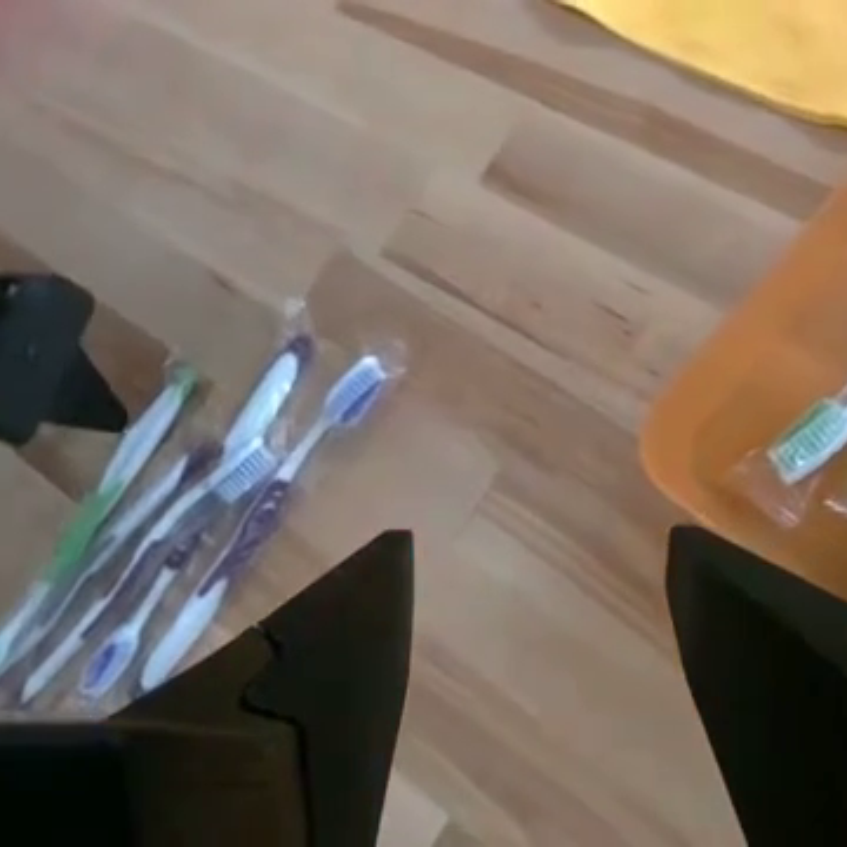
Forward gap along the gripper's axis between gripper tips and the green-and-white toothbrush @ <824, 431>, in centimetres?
15.0 centimetres or so.
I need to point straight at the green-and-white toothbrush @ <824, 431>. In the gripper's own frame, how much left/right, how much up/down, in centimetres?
Move 10.9 centimetres right and 4.0 centimetres down.
